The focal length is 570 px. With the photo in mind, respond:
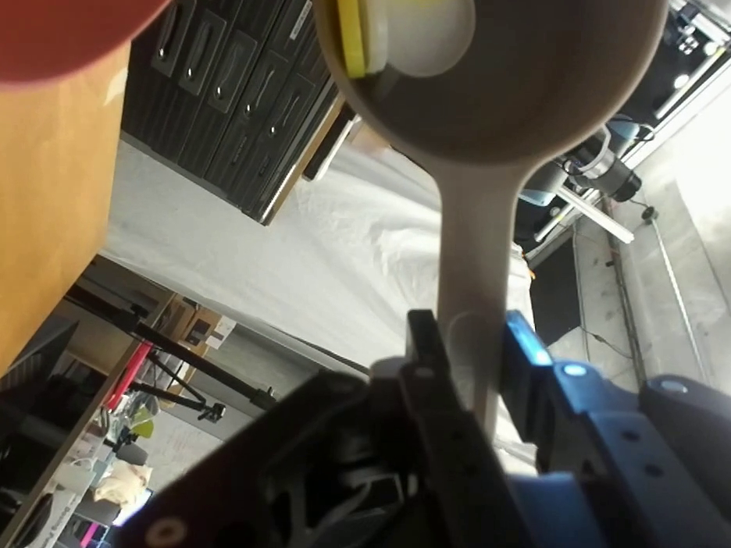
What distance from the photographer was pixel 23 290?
0.424m

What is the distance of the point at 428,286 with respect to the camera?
7.503 feet

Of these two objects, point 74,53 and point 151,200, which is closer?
point 74,53

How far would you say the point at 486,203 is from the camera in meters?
0.148

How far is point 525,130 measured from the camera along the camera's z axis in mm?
160

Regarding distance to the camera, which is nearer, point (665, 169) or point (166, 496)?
point (166, 496)

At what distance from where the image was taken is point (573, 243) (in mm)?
5157

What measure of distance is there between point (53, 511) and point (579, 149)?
1.872 meters

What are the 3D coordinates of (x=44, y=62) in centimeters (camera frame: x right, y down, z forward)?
(-7.4, -4.9, 13.2)

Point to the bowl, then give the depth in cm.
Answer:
(12, 55), 12.2 cm

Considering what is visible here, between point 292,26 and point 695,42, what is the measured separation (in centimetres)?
187.8

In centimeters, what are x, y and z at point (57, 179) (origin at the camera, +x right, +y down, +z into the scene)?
(-19.6, -6.0, 36.2)

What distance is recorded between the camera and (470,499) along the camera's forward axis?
79 millimetres

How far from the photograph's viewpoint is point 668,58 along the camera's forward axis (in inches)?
89.04

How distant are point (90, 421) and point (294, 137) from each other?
3.921 ft

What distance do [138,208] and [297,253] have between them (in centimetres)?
53.1

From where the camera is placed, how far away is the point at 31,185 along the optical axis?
33.1cm

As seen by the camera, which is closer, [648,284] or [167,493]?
[167,493]
